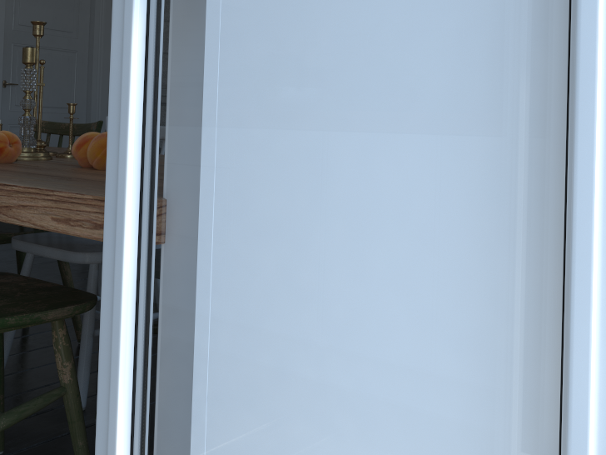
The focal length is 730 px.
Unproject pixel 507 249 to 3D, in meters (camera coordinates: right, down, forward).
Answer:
(4.55, 0.47, 16.63)

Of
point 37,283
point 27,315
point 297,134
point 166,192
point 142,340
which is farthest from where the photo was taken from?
point 297,134

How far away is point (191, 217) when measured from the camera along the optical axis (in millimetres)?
15656

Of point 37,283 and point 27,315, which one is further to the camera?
point 37,283

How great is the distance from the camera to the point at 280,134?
16.3 metres

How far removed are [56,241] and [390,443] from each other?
1461 cm

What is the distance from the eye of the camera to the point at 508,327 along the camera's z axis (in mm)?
16497

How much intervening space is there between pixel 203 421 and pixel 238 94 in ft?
22.0

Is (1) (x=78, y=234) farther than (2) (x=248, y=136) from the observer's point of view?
No

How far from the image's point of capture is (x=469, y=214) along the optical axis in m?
16.7

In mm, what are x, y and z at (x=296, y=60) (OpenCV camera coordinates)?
(-140, -3731, 16152)

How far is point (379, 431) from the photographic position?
52.8 feet

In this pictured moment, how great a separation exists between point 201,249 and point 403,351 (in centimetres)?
488

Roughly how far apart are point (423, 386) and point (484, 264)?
2.93m

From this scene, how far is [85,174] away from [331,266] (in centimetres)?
1517

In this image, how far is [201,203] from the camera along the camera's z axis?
15756 mm

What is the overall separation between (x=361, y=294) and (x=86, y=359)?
1459cm

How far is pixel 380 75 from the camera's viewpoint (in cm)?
1649

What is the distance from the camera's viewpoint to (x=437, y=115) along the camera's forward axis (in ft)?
54.6

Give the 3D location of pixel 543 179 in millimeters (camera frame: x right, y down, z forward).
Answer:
(5398, -1074, 16497)

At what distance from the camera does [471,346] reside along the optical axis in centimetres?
1651

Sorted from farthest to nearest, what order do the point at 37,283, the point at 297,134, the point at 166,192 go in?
the point at 297,134 → the point at 166,192 → the point at 37,283

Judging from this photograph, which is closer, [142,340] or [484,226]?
[142,340]
